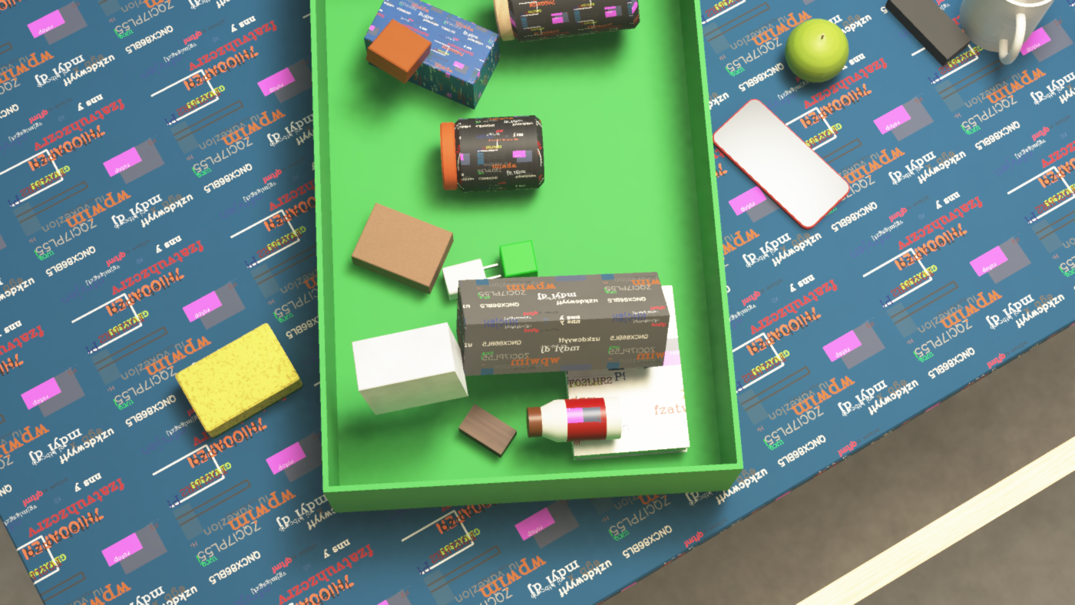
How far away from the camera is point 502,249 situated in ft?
5.934

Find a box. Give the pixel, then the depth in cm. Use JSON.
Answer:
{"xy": [409, 368], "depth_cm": 164.3}

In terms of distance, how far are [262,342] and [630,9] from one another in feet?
1.674

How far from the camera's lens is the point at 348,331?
1817 mm

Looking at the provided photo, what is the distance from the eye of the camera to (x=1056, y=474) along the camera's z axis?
1.249m

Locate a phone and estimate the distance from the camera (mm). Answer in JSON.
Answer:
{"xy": [780, 164], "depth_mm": 1870}

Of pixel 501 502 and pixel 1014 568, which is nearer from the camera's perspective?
pixel 501 502

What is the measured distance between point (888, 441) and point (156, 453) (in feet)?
3.887

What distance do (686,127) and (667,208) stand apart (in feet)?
0.314

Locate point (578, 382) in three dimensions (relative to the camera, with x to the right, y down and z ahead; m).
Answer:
(0.042, 0.082, 1.779)

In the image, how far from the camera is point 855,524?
251.5 centimetres

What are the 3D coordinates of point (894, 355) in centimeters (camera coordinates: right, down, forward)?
(37.3, 5.6, 182.2)

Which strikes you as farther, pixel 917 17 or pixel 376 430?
pixel 917 17

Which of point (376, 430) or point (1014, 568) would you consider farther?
point (1014, 568)

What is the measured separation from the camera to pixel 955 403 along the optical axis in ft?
8.421

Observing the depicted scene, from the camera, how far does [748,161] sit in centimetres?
187.1

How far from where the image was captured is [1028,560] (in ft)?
8.216

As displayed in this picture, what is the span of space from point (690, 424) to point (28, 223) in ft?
2.390

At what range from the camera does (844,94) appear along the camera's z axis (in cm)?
190.3
